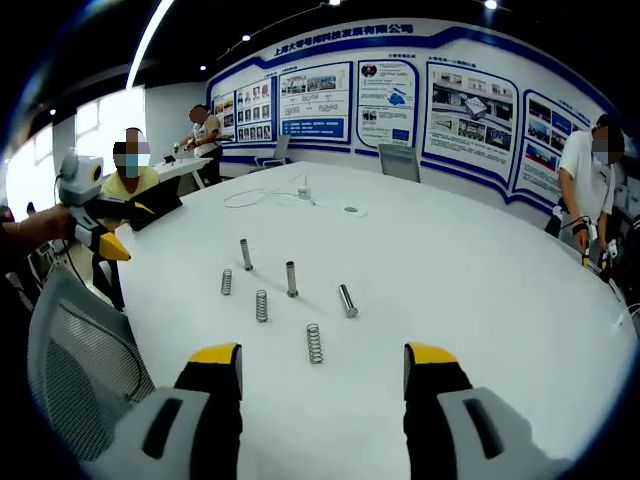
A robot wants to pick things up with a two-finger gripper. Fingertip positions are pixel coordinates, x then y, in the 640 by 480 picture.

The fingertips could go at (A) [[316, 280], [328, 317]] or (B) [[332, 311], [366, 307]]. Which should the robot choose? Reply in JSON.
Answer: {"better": "B", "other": "misses"}

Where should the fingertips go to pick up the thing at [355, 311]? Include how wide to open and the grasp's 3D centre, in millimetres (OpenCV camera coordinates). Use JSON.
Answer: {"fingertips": [[336, 284], [356, 320]], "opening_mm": 76, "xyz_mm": [32, 78, 298]}

